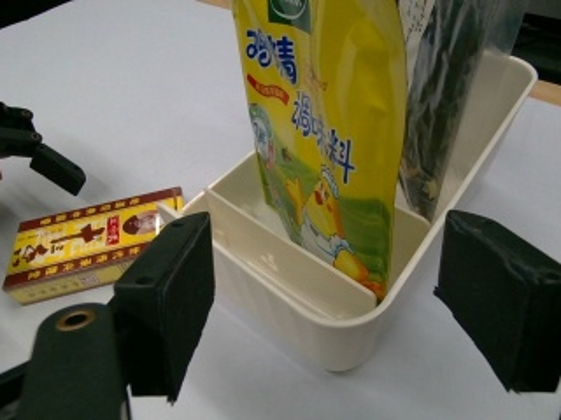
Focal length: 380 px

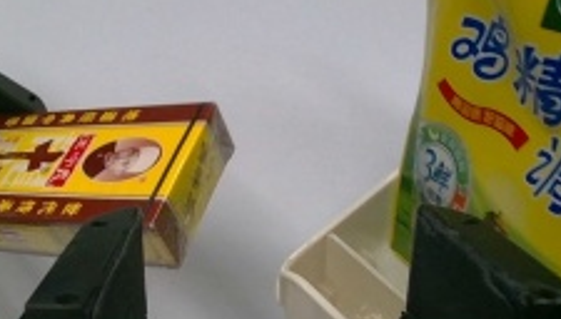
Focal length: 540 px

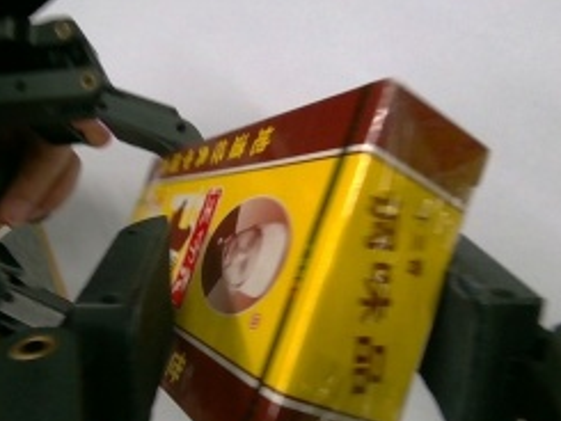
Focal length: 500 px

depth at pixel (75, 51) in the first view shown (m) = 0.512
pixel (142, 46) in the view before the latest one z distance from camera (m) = 0.425
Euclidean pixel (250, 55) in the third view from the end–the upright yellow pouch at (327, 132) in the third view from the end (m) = 0.082
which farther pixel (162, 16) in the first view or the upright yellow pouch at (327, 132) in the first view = pixel (162, 16) in the first view
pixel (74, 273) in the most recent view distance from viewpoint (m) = 0.316
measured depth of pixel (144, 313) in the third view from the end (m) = 0.068
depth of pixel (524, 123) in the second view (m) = 0.172
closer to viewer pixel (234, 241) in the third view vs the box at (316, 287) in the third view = box at (316, 287) in the third view
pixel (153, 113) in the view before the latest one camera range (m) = 0.210
